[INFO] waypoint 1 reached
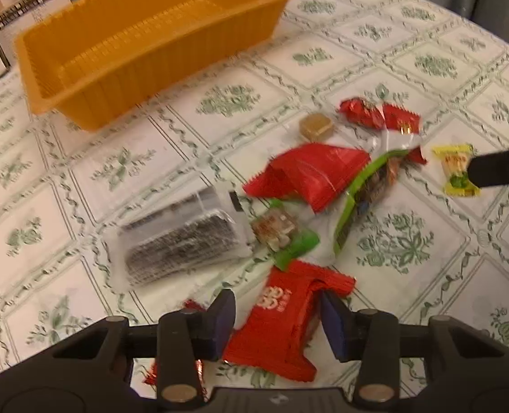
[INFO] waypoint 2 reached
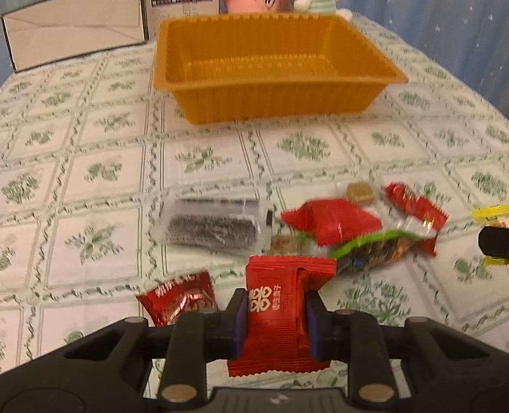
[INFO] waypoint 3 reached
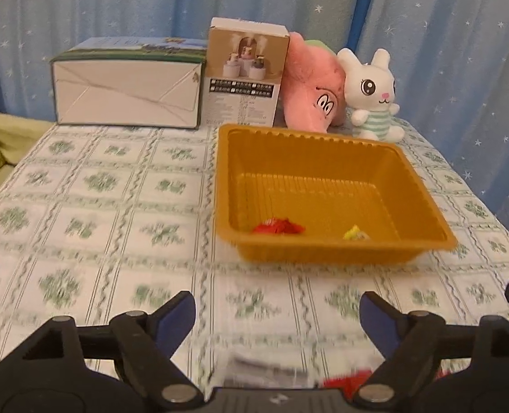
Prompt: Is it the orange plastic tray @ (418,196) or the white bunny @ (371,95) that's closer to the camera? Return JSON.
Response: {"answer": "orange plastic tray"}

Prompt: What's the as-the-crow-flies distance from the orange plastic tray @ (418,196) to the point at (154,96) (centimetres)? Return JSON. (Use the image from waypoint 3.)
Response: {"answer_cm": 43.5}

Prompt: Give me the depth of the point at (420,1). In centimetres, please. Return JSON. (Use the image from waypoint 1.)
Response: {"answer_cm": 38.1}

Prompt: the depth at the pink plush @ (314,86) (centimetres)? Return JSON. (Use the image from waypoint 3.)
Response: {"answer_cm": 57.2}

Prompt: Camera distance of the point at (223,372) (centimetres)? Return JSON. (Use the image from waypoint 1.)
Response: {"answer_cm": 16.0}

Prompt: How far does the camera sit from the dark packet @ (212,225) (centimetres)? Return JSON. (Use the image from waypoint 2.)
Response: {"answer_cm": 23.9}

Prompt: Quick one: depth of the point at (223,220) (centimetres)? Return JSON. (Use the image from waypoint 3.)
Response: {"answer_cm": 31.2}

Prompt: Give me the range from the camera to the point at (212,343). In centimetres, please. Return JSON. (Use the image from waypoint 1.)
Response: {"answer_cm": 8.8}

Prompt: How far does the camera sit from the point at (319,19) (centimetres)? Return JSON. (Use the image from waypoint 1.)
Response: {"answer_cm": 34.7}

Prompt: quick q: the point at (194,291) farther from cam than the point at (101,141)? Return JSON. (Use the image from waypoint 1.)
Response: {"answer": false}

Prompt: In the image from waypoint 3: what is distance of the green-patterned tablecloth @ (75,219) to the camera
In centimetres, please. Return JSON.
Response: {"answer_cm": 36.7}

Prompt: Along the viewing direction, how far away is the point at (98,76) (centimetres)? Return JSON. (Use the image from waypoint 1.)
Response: {"answer_cm": 21.0}

